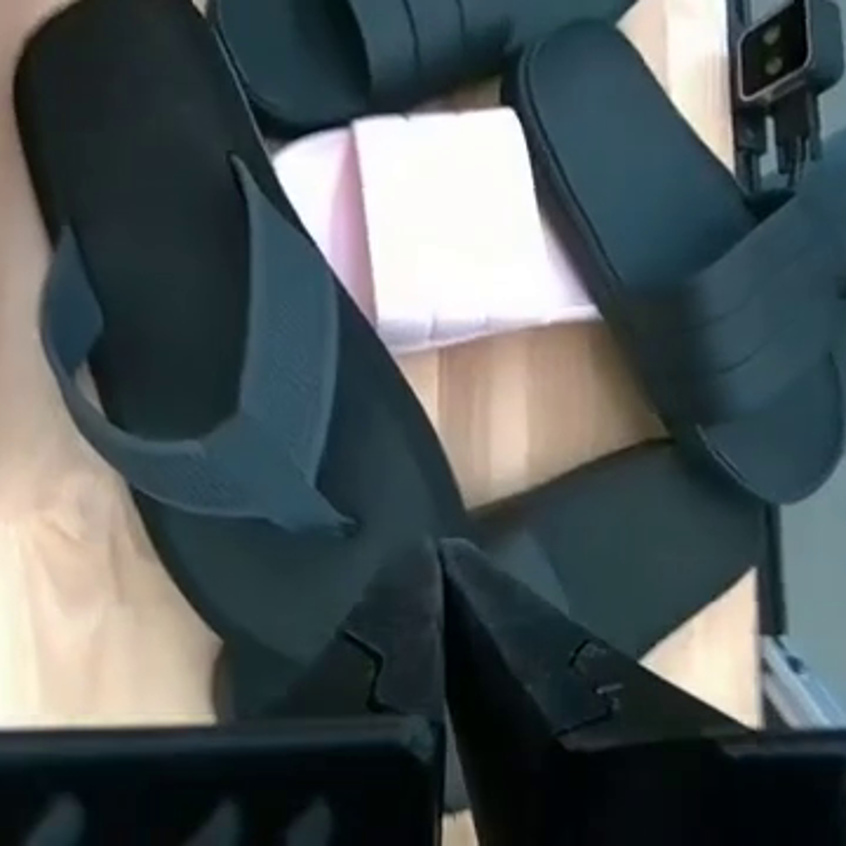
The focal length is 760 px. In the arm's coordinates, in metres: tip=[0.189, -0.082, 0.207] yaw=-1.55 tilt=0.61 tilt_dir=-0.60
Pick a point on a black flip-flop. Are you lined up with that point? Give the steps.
Black flip-flop: at (724, 330)
Going straight down, the gripper lands at: (216, 549)
Error right in the image ≈ 0.196 m
Error up in the image ≈ 0.087 m
Image right, in the arm's axes = (cos(yaw), sin(yaw)) = (cos(-1.55), sin(-1.55)) = (0.021, -1.000)
Image up, in the arm's axes = (-sin(yaw), cos(yaw)) = (1.000, 0.021)
Move = error right × image right + error up × image up = 0.196 × (0.021, -1.000) + 0.087 × (1.000, 0.021) = (0.091, -0.194) m
Target = tip + move = (0.189, -0.082) + (0.091, -0.194) = (0.280, -0.276) m
Distance to move = √(0.091² + (-0.194)²) = 0.214 m
Lined up (within 0.02 m)? 0.214 ≥ 0.02, so no
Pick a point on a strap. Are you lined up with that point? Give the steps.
Strap: at (433, 38)
Going straight down, the gripper lands at: (216, 549)
Error right in the image ≈ 0.083 m
Error up in the image ≈ 0.209 m
Image right, in the arm's axes = (cos(yaw), sin(yaw)) = (cos(-1.55), sin(-1.55)) = (0.021, -1.000)
Image up, in the arm's axes = (-sin(yaw), cos(yaw)) = (1.000, 0.021)
Move = error right × image right + error up × image up = 0.083 × (0.021, -1.000) + 0.209 × (1.000, 0.021) = (0.211, -0.079) m
Target = tip + move = (0.189, -0.082) + (0.211, -0.079) = (0.400, -0.161) m
Distance to move = √(0.211² + (-0.079)²) = 0.225 m
Lined up (within 0.02 m)? 0.225 ≥ 0.02, so no
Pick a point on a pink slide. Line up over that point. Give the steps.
Pink slide: at (405, 184)
Going straight down, the gripper lands at: (216, 549)
Error right in the image ≈ 0.073 m
Error up in the image ≈ 0.146 m
Image right, in the arm's axes = (cos(yaw), sin(yaw)) = (cos(-1.55), sin(-1.55)) = (0.021, -1.000)
Image up, in the arm's axes = (-sin(yaw), cos(yaw)) = (1.000, 0.021)
Move = error right × image right + error up × image up = 0.073 × (0.021, -1.000) + 0.146 × (1.000, 0.021) = (0.148, -0.070) m
Target = tip + move = (0.189, -0.082) + (0.148, -0.070) = (0.337, -0.152) m
Distance to move = √(0.148² + (-0.070)²) = 0.164 m
Lined up before moving (within 0.02 m)? 0.164 ≥ 0.02, so no
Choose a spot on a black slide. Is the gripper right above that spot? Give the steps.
Black slide: at (344, 59)
Going straight down, the gripper lands at: (216, 549)
Error right in the image ≈ 0.053 m
Error up in the image ≈ 0.208 m
Image right, in the arm's axes = (cos(yaw), sin(yaw)) = (cos(-1.55), sin(-1.55)) = (0.021, -1.000)
Image up, in the arm's axes = (-sin(yaw), cos(yaw)) = (1.000, 0.021)
Move = error right × image right + error up × image up = 0.053 × (0.021, -1.000) + 0.208 × (1.000, 0.021) = (0.209, -0.049) m
Target = tip + move = (0.189, -0.082) + (0.209, -0.049) = (0.398, -0.131) m
Distance to move = √(0.209² + (-0.049)²) = 0.215 m
Lined up (within 0.02 m)? 0.215 ≥ 0.02, so no
